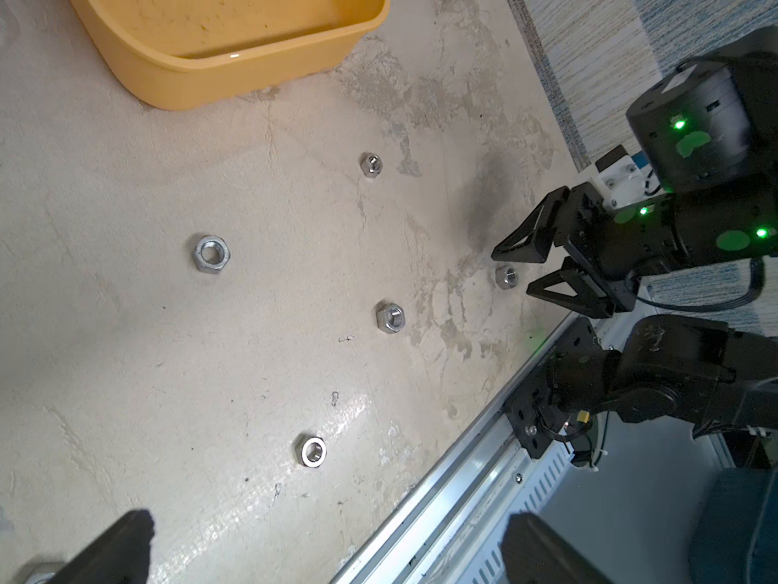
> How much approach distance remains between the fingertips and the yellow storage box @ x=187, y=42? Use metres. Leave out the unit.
0.281
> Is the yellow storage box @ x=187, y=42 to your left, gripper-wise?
yes
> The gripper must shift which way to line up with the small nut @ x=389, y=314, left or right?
right
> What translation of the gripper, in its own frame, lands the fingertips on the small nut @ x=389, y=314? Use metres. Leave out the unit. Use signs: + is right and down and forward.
[0.050, 0.063, 0.247]
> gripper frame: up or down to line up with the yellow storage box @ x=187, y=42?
up
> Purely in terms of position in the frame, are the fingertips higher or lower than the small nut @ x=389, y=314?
lower
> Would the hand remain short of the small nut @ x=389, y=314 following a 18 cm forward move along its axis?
yes
